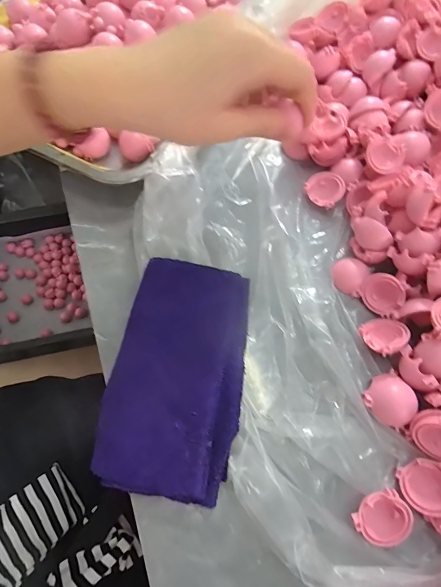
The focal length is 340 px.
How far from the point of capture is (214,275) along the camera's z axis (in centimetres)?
24.9

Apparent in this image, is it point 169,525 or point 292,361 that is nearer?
point 169,525

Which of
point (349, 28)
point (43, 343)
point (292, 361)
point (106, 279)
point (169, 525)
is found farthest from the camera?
point (43, 343)

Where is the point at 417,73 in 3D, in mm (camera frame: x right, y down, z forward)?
(174, -195, 304)

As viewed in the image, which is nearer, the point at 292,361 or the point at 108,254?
the point at 292,361

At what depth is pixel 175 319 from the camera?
23.9 centimetres

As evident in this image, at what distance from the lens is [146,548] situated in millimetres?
201

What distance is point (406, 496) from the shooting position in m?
0.209

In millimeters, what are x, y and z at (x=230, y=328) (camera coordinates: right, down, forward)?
(7, 24, 236)

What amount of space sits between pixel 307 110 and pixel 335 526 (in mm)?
261

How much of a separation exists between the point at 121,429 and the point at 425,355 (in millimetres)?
202

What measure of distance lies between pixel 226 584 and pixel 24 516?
0.655 ft

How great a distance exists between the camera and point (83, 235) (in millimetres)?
282

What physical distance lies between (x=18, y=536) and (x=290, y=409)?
25.2 cm

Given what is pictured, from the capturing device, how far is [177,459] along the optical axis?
0.211m

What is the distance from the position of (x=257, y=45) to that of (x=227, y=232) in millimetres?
131

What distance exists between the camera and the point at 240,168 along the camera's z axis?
12.19 inches

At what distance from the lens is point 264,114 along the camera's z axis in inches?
8.46

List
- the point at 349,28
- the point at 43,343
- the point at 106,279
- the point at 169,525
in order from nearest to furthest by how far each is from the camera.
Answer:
the point at 169,525, the point at 106,279, the point at 349,28, the point at 43,343

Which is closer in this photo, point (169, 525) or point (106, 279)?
point (169, 525)

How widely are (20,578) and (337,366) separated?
28.7 centimetres

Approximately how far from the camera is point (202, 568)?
0.199 m

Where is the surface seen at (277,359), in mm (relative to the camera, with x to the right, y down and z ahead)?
(40, 47, 244)
